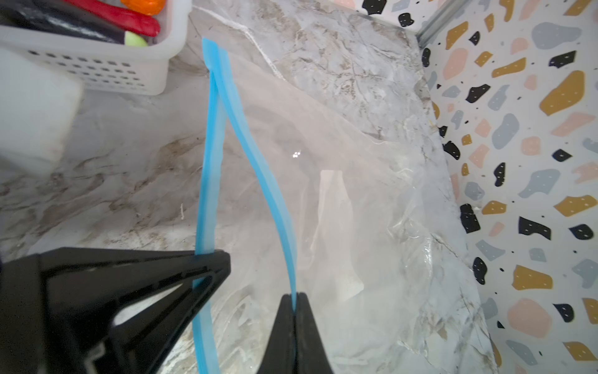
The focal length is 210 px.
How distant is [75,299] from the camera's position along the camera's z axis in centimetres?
7.1

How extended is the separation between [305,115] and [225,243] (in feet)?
0.717

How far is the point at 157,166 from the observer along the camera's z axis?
0.823ft

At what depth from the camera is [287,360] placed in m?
0.061

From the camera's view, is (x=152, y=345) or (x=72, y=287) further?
(x=152, y=345)

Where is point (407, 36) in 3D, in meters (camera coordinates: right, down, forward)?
(0.270, -0.330, 0.498)

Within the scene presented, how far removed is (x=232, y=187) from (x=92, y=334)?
0.206 meters

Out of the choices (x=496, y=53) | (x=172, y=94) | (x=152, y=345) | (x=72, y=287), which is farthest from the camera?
(x=496, y=53)

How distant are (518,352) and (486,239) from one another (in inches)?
7.33

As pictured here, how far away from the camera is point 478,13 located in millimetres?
446

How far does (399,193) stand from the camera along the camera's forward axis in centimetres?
37.0

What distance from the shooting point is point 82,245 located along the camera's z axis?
0.691 ft

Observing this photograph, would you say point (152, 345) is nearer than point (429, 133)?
Yes

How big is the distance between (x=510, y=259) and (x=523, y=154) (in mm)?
185

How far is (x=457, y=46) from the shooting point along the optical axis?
485 mm

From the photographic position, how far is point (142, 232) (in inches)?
9.06

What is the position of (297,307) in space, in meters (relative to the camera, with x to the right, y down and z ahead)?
(0.001, 0.045, 0.082)
